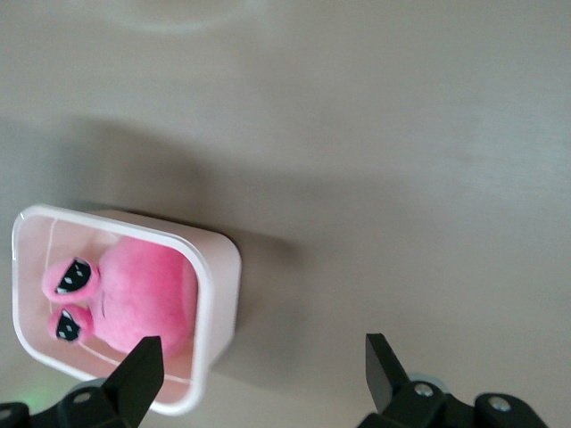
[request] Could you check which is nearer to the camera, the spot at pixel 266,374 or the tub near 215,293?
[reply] the tub near 215,293
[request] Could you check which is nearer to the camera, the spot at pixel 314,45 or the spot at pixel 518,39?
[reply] the spot at pixel 518,39
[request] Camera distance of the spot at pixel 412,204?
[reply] 44.5 cm
